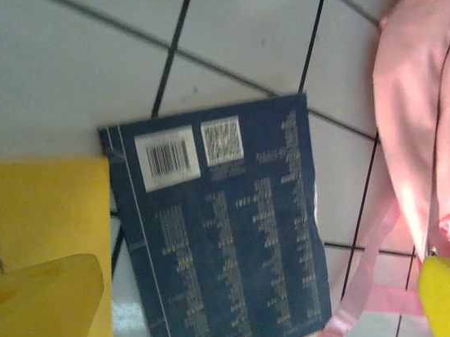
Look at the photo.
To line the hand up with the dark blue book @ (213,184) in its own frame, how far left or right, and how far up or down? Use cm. The in-plane displacement from the gripper axis to the dark blue book @ (213,184) amounts to 2.8cm left and 3.3cm down.
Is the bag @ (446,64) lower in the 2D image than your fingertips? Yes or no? No.
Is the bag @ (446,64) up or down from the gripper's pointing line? To aim directly at the bag @ (446,64), the end effector must shift, in its own frame, up.
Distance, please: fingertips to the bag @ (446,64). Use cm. Measured at the fingertips, my distance to the bag @ (446,64) is 23.8cm.
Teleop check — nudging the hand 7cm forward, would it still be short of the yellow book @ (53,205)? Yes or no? No.
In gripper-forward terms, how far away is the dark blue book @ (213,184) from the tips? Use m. In the pointing direction, the distance still to close between the jaws and the dark blue book @ (213,184) is 0.102m.
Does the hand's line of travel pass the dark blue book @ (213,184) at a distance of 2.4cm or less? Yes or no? No.
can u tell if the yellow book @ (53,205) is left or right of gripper To reach the yellow book @ (53,205), the hand has to go left.
